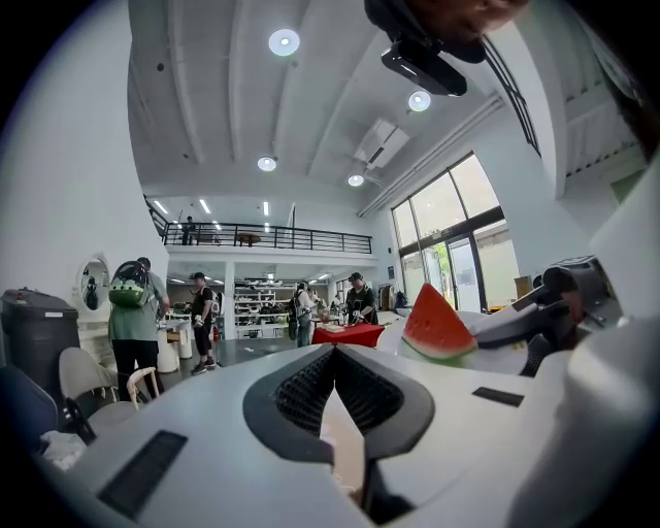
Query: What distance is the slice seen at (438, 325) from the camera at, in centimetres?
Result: 12.2 cm.
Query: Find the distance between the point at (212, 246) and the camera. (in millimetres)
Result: 4001 mm.
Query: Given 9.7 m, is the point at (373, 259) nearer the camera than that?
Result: Yes.
